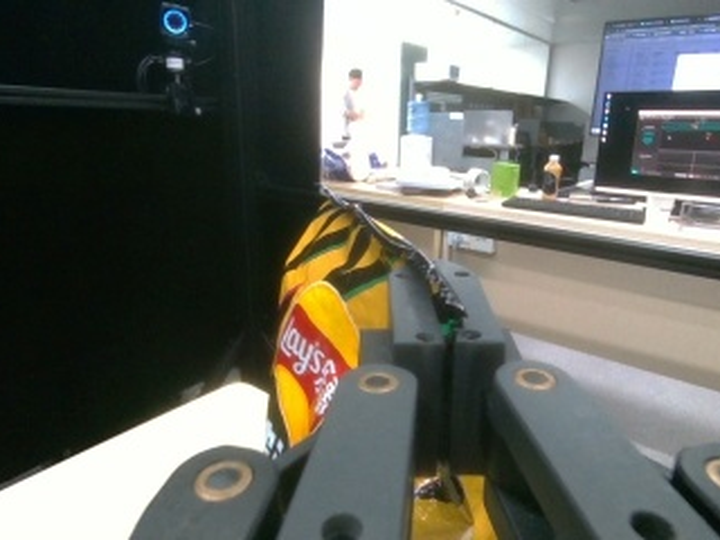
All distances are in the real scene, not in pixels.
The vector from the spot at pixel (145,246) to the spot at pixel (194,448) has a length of 93 centimeters.
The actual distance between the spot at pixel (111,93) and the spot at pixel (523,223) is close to 102 centimeters.
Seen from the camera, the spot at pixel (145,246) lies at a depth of 137 centimeters.
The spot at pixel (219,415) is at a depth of 64 centimeters.
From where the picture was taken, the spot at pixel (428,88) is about 492 centimeters away.
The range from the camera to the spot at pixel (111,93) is 121 centimeters.
